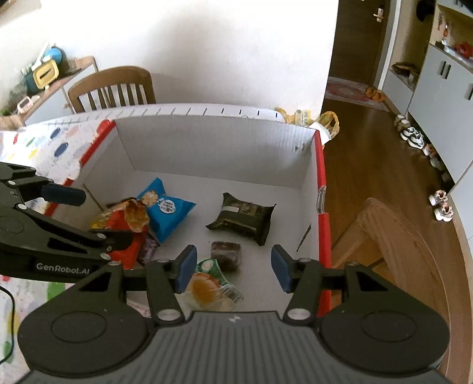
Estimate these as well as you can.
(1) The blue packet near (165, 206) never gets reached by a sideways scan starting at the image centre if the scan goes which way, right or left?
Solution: right
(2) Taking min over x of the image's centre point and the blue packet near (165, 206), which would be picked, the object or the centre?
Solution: the object
